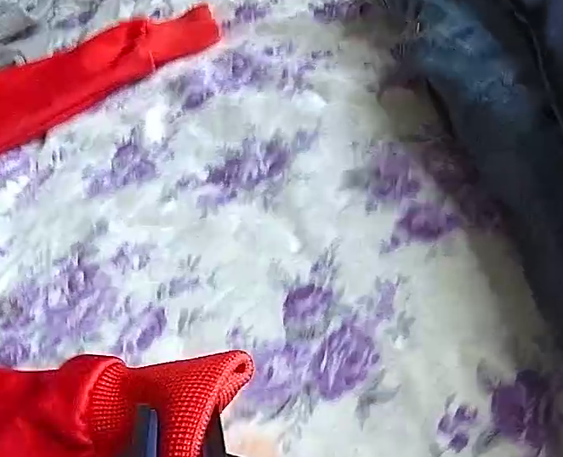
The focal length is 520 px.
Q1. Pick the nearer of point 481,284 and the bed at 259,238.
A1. Point 481,284

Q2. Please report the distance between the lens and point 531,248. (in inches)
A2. 5.5 inches

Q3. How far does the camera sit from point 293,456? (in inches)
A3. 5.0 inches

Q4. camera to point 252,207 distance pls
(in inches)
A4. 8.0 inches

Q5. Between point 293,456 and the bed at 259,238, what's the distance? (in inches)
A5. 3.3 inches

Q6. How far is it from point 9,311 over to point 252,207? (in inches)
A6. 4.4 inches

